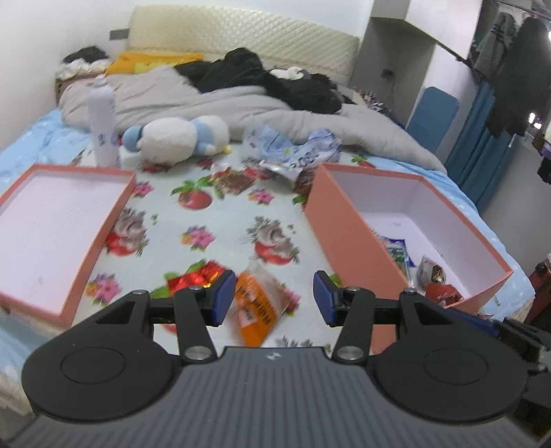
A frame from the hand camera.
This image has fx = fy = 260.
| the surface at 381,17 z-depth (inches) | 57 |
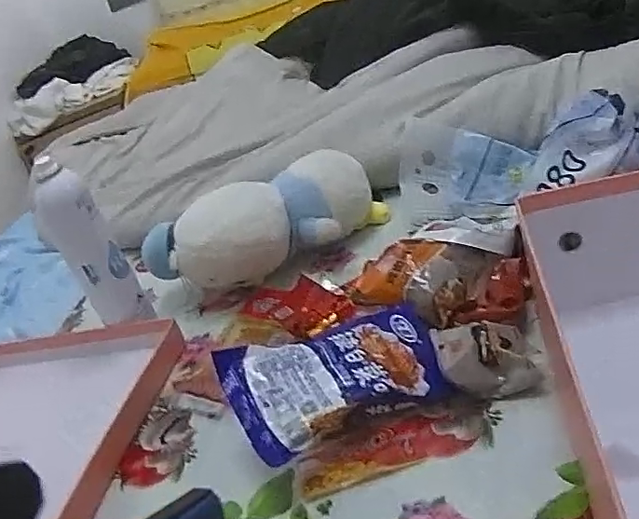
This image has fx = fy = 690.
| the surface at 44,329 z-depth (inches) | 35 |
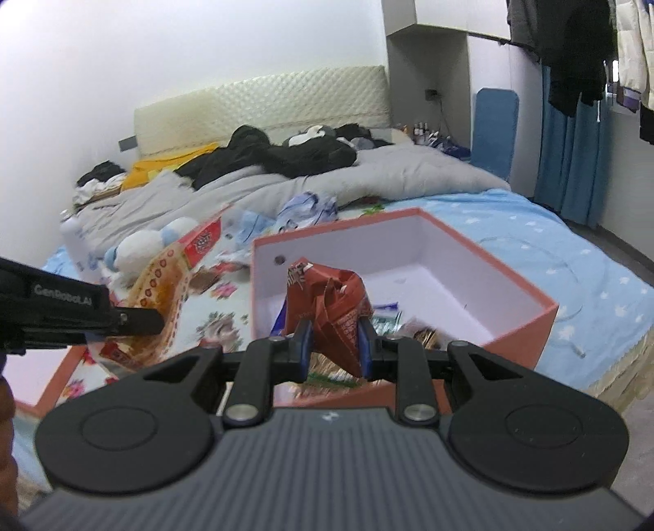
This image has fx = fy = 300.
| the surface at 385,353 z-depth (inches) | 4 |
